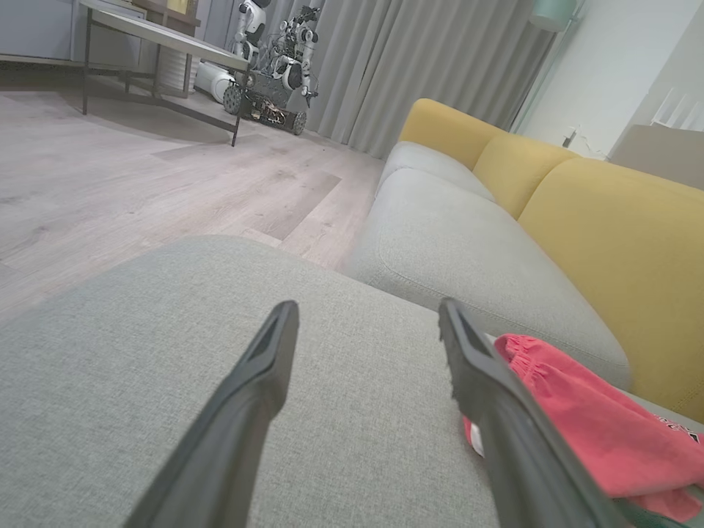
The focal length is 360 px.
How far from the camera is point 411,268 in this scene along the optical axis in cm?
62.8

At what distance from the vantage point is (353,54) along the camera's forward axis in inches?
131.58

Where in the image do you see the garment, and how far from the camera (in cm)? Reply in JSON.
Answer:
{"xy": [601, 433], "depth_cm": 26.0}

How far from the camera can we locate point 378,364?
0.312 metres

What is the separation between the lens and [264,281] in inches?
15.03

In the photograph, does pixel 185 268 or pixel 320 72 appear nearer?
pixel 185 268

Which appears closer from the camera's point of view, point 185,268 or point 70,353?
point 70,353

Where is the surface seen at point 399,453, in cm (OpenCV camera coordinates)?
(3.2, 13.0, 23.8)

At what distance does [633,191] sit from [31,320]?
1222mm

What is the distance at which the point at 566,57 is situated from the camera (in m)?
2.628

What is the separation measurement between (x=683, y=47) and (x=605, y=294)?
4.551 ft

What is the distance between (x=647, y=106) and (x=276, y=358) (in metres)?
2.096

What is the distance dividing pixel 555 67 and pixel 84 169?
3194 mm

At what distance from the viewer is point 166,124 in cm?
204.2

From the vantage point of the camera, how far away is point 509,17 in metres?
3.068

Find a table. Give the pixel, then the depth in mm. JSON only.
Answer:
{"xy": [154, 36], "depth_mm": 1593}

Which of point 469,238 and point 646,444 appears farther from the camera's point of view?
point 469,238

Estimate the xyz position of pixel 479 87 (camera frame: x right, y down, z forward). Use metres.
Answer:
(1.173, -1.627, 3.308)

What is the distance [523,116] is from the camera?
10.109 feet
